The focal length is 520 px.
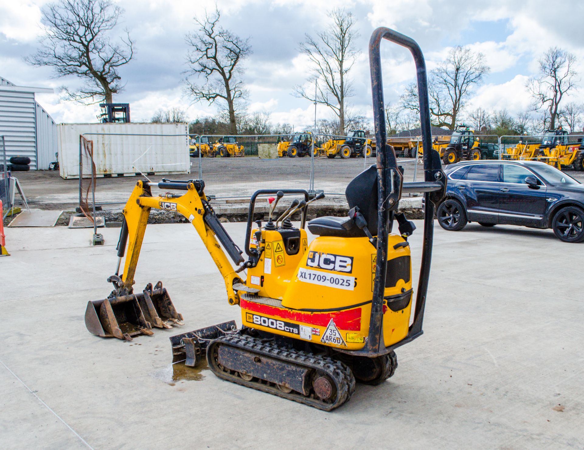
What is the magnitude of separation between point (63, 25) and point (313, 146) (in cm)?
2759

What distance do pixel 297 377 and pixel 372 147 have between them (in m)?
19.4

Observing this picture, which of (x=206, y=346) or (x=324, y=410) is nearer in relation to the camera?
(x=324, y=410)

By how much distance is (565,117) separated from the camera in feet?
193

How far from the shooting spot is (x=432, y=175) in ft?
11.2

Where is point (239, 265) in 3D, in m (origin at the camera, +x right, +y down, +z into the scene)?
(-0.43, 0.33, 4.21)

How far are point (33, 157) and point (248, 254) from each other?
2771 centimetres

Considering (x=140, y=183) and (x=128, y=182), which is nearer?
(x=140, y=183)

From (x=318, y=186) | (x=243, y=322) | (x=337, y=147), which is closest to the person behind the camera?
(x=243, y=322)

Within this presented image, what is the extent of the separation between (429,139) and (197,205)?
2.01 meters

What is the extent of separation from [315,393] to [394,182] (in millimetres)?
1560

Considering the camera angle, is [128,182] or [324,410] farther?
[128,182]

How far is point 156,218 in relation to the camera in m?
12.5

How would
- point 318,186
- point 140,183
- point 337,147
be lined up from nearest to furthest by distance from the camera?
point 140,183, point 318,186, point 337,147

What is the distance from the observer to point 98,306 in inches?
199

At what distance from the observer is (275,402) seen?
143 inches

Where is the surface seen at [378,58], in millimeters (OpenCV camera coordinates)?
(508, -980, 3033)

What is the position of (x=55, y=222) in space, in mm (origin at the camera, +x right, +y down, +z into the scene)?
(-5151, -56, 11211)

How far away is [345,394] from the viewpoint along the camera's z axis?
3.39 metres

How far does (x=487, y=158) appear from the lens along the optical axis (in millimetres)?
33594

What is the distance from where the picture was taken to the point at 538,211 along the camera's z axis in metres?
10.7

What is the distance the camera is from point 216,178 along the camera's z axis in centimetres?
2102

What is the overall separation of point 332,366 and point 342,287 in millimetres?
536
